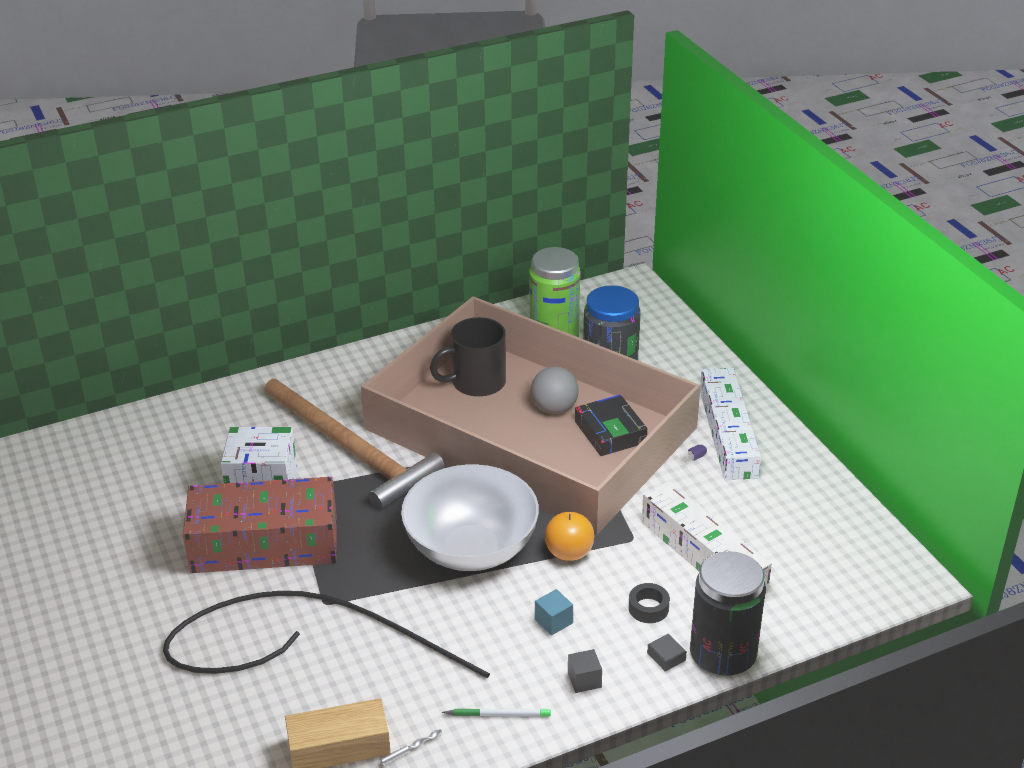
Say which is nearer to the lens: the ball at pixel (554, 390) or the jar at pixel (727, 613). the jar
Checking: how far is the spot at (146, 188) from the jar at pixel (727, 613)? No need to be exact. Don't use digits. ninety-nine centimetres
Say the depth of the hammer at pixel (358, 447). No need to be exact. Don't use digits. two hundred six centimetres
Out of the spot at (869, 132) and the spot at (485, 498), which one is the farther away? the spot at (869, 132)
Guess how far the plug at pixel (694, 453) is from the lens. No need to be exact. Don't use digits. two hundred six centimetres
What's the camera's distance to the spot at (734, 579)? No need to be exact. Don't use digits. one hundred seventy centimetres
